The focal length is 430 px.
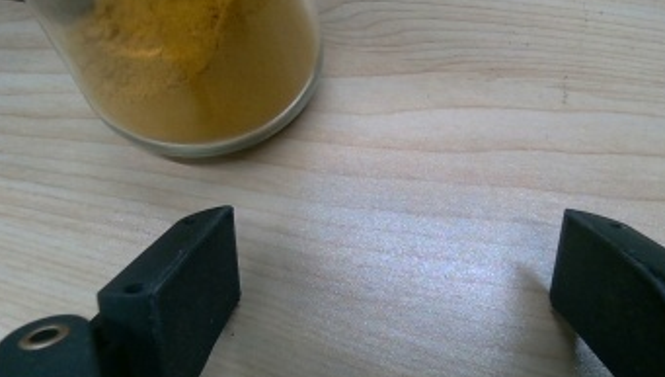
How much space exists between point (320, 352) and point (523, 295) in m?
0.066

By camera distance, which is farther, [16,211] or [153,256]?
[16,211]

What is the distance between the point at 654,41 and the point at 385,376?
0.560 feet

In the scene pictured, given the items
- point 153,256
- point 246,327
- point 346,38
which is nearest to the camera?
point 153,256

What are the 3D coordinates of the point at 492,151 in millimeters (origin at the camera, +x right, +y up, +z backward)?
(59, 14, -153)

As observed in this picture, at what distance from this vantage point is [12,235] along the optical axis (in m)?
0.158

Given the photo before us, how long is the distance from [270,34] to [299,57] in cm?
1.7

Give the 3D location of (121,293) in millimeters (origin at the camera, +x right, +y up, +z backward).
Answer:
(-33, -17, -68)

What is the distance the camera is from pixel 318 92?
0.566 feet

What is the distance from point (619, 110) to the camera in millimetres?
155

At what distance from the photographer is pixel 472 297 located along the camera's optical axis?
13.1cm

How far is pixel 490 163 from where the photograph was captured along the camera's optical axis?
151 mm

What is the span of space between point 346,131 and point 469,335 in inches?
3.32

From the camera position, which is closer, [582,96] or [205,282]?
[205,282]

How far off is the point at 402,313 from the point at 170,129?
0.322 feet

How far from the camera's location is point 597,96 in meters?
0.158

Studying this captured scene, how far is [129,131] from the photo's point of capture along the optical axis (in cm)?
15.3

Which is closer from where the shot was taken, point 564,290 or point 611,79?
point 564,290

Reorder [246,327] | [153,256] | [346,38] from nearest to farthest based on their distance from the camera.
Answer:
[153,256], [246,327], [346,38]

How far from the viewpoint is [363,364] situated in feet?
0.413

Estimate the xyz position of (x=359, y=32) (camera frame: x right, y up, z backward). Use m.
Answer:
(0.012, 0.067, -0.185)

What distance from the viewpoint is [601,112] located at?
155 mm

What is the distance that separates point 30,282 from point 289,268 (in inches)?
3.52
